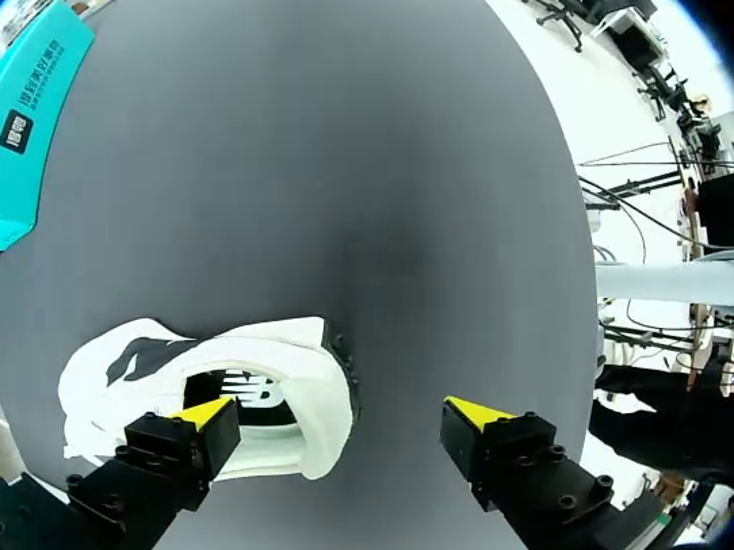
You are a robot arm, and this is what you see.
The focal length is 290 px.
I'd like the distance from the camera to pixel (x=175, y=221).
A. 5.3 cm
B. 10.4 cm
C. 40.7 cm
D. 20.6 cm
D.

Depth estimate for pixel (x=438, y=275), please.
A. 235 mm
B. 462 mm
A.

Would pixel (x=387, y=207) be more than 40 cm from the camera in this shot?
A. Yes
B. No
B.

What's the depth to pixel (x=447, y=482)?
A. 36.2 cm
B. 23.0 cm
B.

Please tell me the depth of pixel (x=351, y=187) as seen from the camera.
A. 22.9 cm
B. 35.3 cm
A.

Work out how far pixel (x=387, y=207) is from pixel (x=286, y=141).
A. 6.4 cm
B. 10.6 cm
B.

